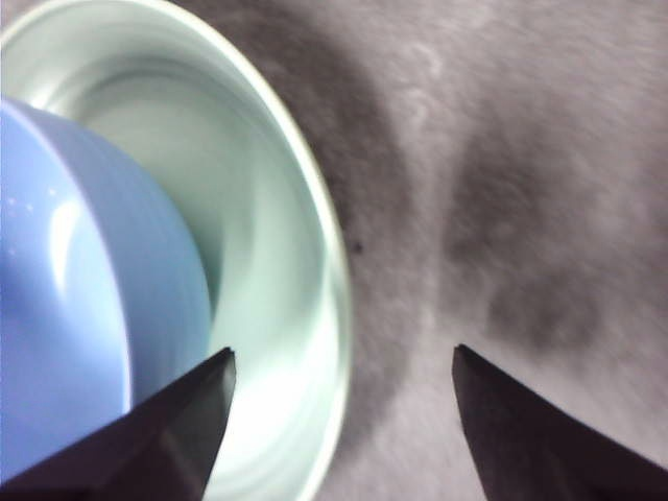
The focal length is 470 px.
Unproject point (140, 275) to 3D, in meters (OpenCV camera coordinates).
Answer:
(-0.049, 0.006, 0.116)

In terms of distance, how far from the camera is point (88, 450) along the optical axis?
0.076 meters

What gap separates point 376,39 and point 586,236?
80 millimetres

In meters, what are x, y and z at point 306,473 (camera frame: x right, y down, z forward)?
(-0.011, 0.068, 0.143)

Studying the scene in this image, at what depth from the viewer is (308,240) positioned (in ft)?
0.509

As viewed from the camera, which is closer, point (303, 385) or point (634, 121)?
point (634, 121)

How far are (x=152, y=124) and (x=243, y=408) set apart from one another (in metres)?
0.113

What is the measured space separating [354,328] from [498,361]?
0.045 m

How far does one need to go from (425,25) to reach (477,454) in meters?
0.112

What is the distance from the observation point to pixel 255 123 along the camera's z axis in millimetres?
160

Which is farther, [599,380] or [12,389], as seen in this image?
[12,389]

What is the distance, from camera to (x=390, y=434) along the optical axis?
0.495 feet

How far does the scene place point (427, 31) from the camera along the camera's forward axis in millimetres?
132

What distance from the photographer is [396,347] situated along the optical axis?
147 millimetres

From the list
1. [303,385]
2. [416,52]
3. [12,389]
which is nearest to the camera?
[416,52]

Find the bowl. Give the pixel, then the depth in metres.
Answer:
(73, 303), 0.196 metres

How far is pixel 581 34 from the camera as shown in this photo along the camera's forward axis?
116mm

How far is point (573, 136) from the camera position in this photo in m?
0.119

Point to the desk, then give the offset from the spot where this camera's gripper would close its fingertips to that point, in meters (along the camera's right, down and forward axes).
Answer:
(522, 156), offset (0.047, -0.054, 0.002)
